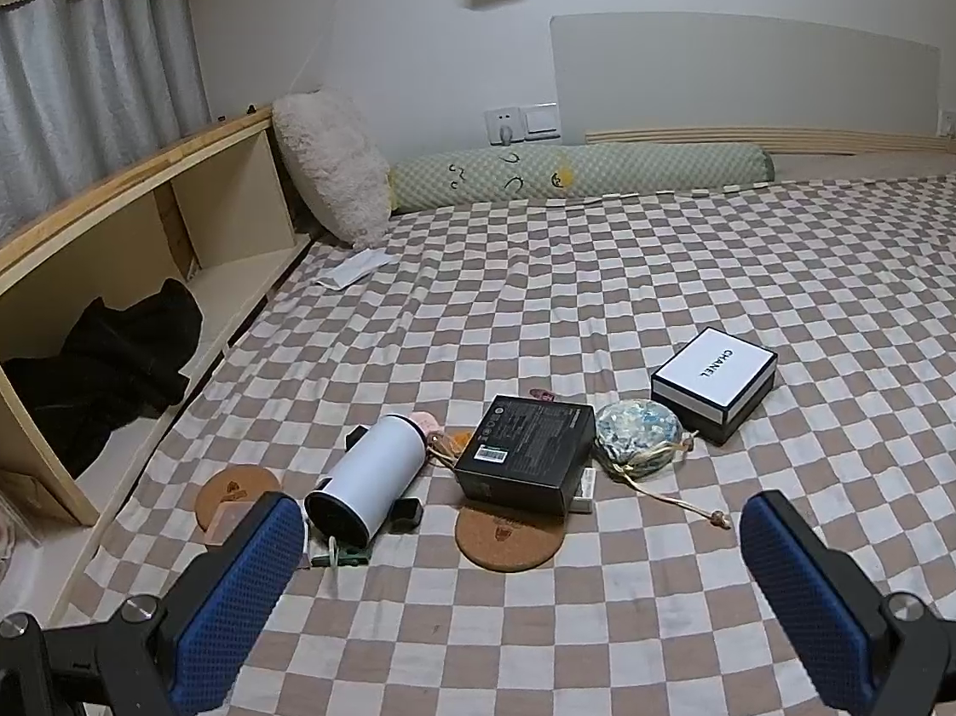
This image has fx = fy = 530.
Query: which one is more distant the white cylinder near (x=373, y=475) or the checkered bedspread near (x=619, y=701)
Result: white cylinder
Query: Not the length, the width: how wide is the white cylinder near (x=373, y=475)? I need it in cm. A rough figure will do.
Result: 6
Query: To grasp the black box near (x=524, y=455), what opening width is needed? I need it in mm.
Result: 106
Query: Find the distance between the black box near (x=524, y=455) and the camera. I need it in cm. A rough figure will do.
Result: 44
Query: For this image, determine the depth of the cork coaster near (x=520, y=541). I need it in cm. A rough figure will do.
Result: 43
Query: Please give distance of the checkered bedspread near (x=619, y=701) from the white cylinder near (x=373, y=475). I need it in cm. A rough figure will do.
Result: 27
